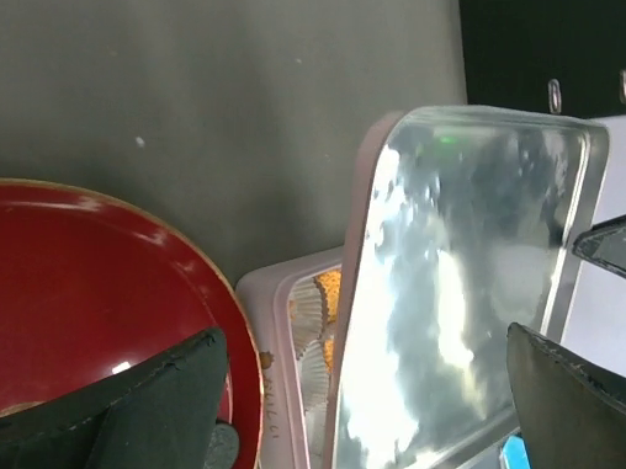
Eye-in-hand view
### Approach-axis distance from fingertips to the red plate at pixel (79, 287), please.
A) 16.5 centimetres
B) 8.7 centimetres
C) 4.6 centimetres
B

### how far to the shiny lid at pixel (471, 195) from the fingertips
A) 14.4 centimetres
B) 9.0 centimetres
B

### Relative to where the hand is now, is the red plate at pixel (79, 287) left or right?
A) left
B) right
A

